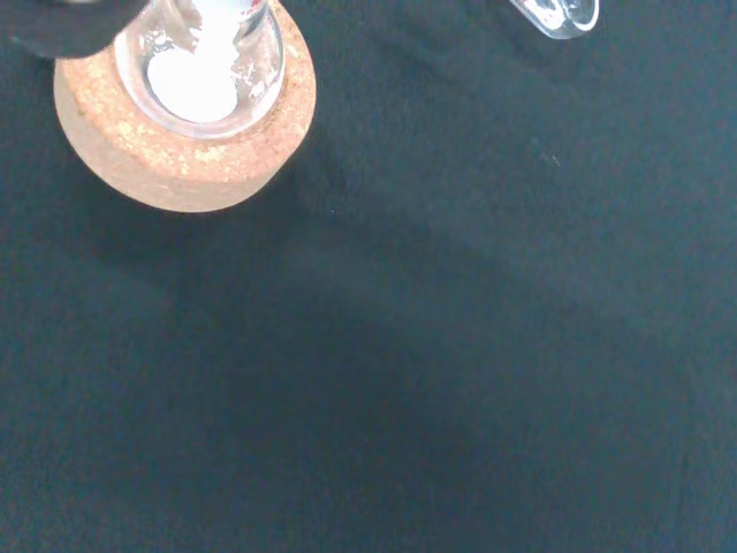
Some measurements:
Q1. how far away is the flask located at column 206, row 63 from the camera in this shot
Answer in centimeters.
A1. I'd estimate 21 centimeters.

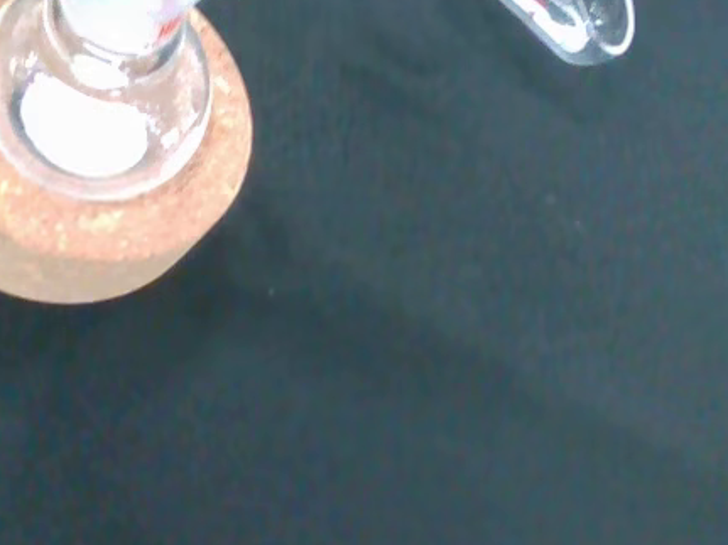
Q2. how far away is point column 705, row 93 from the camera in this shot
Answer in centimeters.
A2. I'd estimate 40 centimeters.

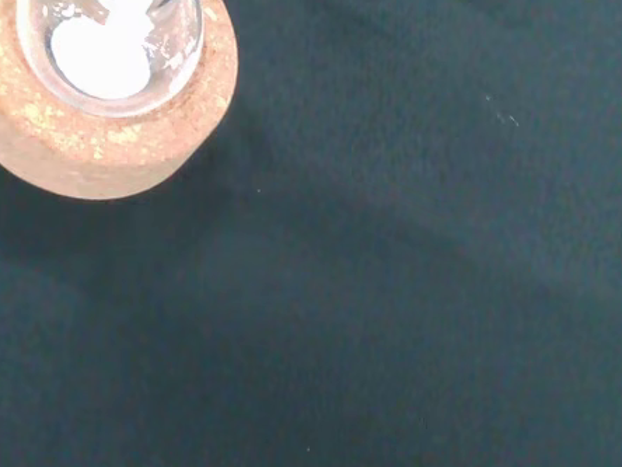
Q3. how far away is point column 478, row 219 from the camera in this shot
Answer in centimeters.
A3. I'd estimate 32 centimeters.

